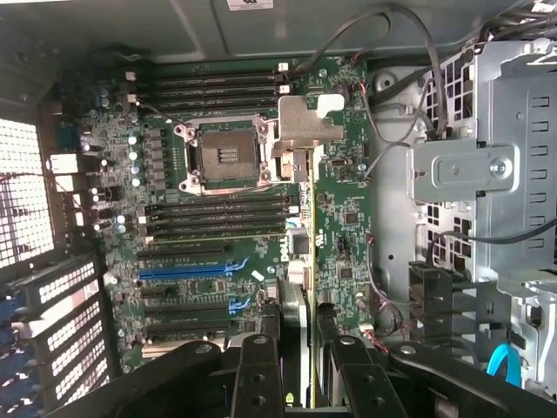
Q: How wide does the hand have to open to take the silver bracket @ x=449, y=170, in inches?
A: approximately 1.9 inches
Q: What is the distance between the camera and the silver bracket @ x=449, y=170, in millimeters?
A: approximately 272 millimeters
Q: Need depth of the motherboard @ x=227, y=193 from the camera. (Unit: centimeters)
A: approximately 34.7 centimeters
